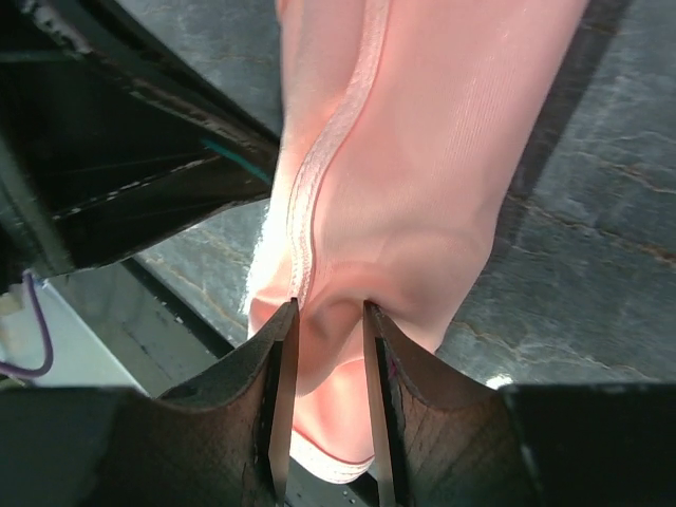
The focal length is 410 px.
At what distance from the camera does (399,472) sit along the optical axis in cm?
7.5

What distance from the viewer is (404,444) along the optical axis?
7.0 cm

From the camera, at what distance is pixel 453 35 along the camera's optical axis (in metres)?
0.107

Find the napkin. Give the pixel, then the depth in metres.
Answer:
[423,158], 0.119 metres

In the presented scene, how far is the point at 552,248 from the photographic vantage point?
119 millimetres

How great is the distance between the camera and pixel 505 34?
0.331 feet

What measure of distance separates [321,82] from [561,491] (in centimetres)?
12.1

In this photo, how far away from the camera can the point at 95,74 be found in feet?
0.313

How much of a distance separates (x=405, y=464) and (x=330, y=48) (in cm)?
11.2

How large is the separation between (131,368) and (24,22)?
324 mm

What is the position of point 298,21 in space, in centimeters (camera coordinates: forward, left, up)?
(12.6, 1.2, 7.2)

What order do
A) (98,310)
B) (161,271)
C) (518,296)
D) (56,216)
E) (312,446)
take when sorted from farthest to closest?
(98,310)
(161,271)
(312,446)
(518,296)
(56,216)

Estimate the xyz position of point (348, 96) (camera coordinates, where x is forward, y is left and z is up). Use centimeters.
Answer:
(12.3, -0.4, 4.7)

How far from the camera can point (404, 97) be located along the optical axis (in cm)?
11.8

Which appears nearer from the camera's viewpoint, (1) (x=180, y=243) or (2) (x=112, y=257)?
(2) (x=112, y=257)

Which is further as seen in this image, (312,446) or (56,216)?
(312,446)

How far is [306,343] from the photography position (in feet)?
0.477

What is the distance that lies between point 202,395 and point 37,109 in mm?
78
